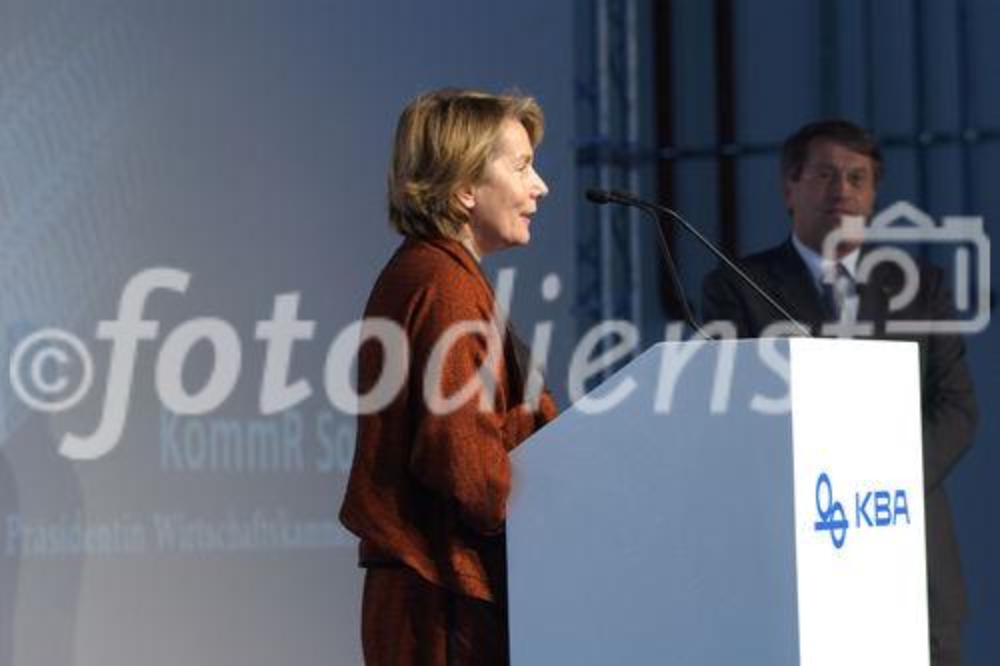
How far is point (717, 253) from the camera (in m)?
5.379
